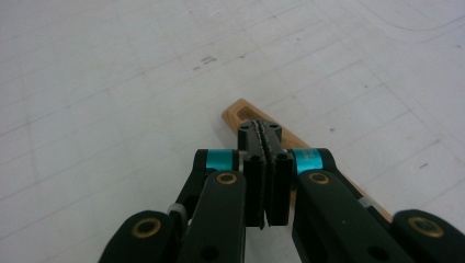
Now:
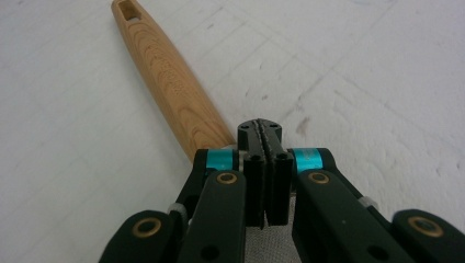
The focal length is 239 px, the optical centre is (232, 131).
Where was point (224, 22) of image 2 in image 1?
[443, 164]
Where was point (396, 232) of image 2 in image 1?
on the gripper
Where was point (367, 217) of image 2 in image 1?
on the gripper
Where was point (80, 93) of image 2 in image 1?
hidden
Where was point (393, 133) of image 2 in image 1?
out of view
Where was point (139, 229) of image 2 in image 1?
on the gripper
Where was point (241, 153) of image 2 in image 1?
on the gripper
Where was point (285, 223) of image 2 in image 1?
on the gripper
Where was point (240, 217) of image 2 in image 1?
on the gripper
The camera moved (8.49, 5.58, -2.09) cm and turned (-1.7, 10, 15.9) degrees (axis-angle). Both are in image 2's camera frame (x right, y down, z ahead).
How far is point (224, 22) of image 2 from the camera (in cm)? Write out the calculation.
In image 1: (443, 164)
Lens distortion: small
Corrected for the turn = (443, 164) rotated by (1.7, -10, -15.9) degrees = (378, 107)
Shift in x = 378 − 224 = 154 px
Pixels from centre = 378 − 232 = 146 px
Depth = (focal length × move right − pixels from centre × move ahead) ÷ shift = (239 × 8.49 − 146 × (-2.09)) ÷ 154 = (2029.11 − (-305.14)) ÷ 154 = 2334.25 ÷ 154 = 15.2 cm
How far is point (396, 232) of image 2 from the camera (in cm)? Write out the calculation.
In image 1: it moves with the camera, so can't triangulate
Depth ≈ 5.5 cm
